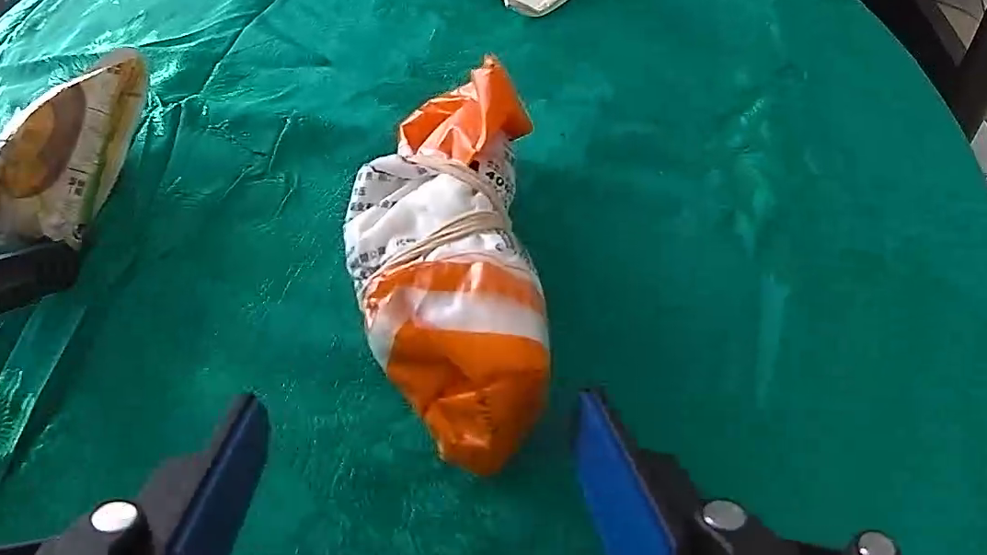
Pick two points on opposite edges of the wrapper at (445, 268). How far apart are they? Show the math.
True span ≈ 4.1 cm
Endpoints: (351, 276), (530, 262)
Apparent span = √((530 − 351)² + (276 − 262)²) = 180 px
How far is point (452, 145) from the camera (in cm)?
14.3
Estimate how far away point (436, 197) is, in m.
0.130
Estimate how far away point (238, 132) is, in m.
0.210
